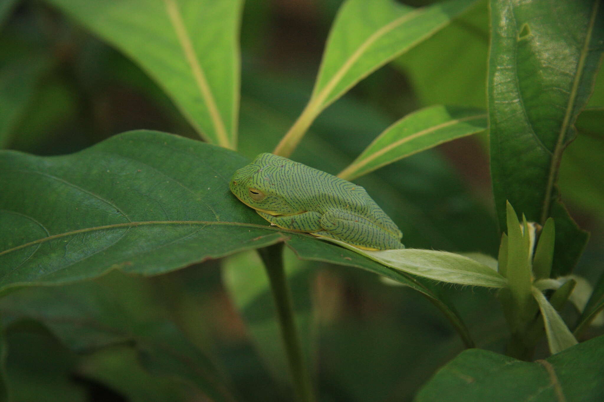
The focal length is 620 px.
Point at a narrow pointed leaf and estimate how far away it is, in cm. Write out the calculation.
Pixel: (435, 265)
Opposite edges: (328, 240), (506, 281)
Apparent span = √((506 − 328)² + (281 − 240)²) = 183 px
Real span ≈ 4.8 cm
Depth = focal length × real span / apparent span = 620 × 4.8 / 183 = 16.3 cm
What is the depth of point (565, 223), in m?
0.176
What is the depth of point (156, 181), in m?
0.168
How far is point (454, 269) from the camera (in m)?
0.163
